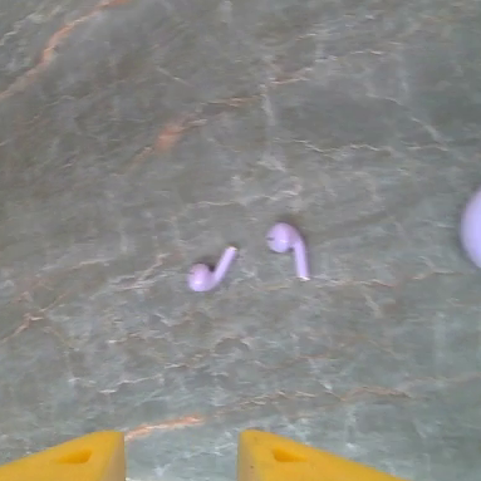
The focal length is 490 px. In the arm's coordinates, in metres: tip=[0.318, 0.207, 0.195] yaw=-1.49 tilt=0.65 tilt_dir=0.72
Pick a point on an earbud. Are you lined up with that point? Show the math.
Earbud: pixel (284, 239)
Spot straight below the gripper: (323, 351)
Gap right in the image: about -0.016 m
Gap up in the image: about 0.059 m
Image right, in the arm's axes = (cos(yaw), sin(yaw)) = (cos(-1.49), sin(-1.49)) = (0.081, -0.997)
Image up, in the arm's axes = (-sin(yaw), cos(yaw)) = (0.997, 0.081)
Move = gap right * image right + gap up * image up = -0.016 * (0.081, -0.997) + 0.059 * (0.997, 0.081) = (0.058, 0.021) m
Goal = tip + move = (0.318, 0.207) + (0.058, 0.021) = (0.376, 0.228) m
Length of the move = sqrt(0.058^2 + 0.021^2) = 0.062 m
Lined up (within 0.02 m)? 0.062 >= 0.02, so no
